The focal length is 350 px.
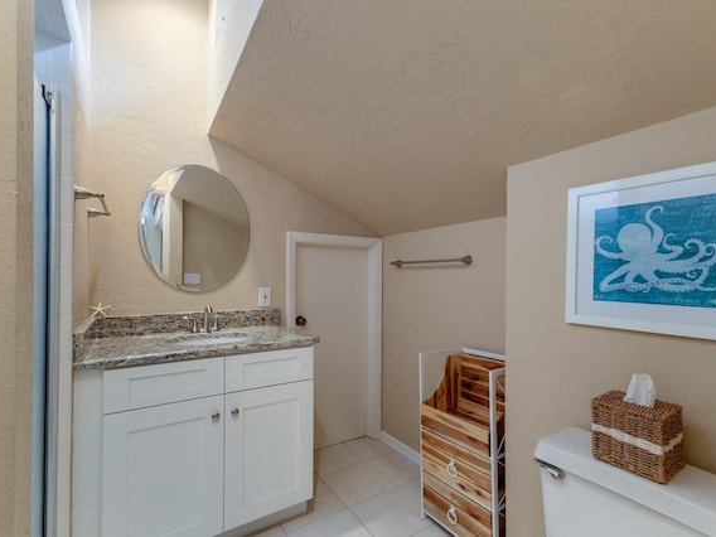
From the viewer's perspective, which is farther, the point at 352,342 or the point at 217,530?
the point at 352,342

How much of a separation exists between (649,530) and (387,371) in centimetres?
192

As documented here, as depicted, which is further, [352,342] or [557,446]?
[352,342]

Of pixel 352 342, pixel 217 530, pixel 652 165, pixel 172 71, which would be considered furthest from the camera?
pixel 352 342

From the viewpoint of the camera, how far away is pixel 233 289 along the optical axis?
86.9 inches

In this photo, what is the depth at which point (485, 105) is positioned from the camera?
1204mm

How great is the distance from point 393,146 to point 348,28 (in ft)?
1.87

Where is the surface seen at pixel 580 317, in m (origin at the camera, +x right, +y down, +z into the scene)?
(0.77, 0.17, 1.18)

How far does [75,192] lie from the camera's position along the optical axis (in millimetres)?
1326

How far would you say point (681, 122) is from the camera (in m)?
0.97

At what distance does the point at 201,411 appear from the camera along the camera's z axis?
1570mm

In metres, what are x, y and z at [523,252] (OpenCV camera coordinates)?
(0.67, -0.06, 1.37)

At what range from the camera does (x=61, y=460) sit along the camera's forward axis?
1294mm

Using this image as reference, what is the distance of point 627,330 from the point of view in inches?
42.4

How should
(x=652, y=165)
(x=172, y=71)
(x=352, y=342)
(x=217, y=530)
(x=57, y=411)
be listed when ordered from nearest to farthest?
(x=652, y=165) → (x=57, y=411) → (x=217, y=530) → (x=172, y=71) → (x=352, y=342)

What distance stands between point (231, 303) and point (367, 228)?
1136 millimetres

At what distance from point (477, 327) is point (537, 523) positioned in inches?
36.7

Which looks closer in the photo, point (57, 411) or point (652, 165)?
point (652, 165)

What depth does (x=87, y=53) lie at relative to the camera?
5.90 feet

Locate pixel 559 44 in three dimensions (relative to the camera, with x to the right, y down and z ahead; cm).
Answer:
(55, -61, 93)

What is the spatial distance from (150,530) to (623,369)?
192 centimetres

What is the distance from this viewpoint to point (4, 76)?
588mm

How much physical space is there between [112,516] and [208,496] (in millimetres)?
350
